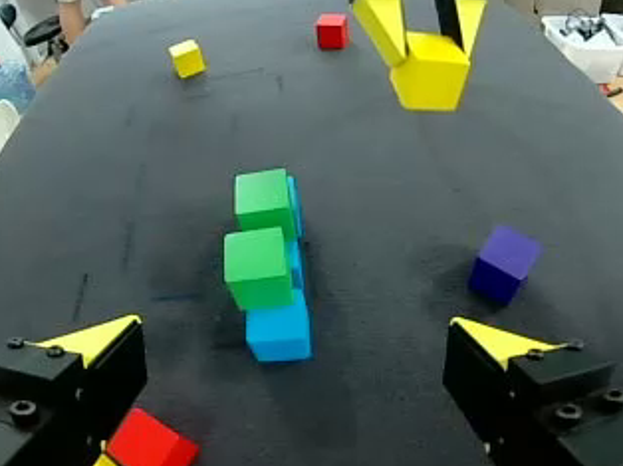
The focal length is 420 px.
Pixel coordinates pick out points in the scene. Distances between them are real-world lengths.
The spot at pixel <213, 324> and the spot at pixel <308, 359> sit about 0.06 m from each other.
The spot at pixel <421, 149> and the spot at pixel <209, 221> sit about 0.18 m from each other.
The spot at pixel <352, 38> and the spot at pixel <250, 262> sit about 0.36 m from each other.
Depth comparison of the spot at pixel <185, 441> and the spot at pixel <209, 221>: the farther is the spot at pixel <209, 221>.
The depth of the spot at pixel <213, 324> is 0.25 m.
